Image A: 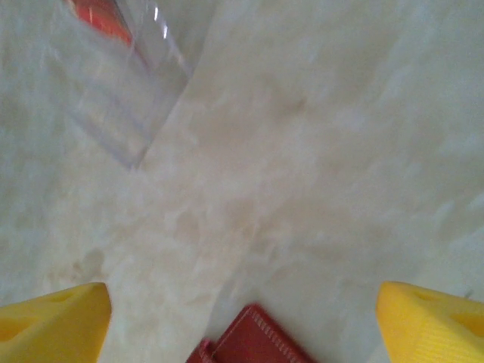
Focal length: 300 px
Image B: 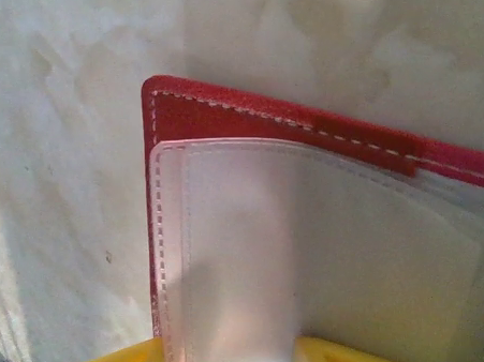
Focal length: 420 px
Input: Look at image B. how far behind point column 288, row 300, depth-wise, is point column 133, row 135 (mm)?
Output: Just about 22 mm.
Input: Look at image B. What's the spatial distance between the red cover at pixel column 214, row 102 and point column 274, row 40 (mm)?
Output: Approximately 17 mm.
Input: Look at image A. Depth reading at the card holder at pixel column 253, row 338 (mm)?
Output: Its depth is about 180 mm.
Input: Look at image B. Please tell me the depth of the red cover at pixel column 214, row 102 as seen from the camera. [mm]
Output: 84 mm from the camera.
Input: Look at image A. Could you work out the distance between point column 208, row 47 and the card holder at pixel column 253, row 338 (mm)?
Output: Approximately 214 mm.
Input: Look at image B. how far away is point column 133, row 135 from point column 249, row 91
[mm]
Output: Somewhere around 43 mm.
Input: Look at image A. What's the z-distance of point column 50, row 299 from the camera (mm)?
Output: Roughly 78 mm.
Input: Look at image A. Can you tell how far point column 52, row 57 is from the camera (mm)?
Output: Roughly 325 mm.
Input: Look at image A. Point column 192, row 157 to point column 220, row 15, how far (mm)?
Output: Around 118 mm.
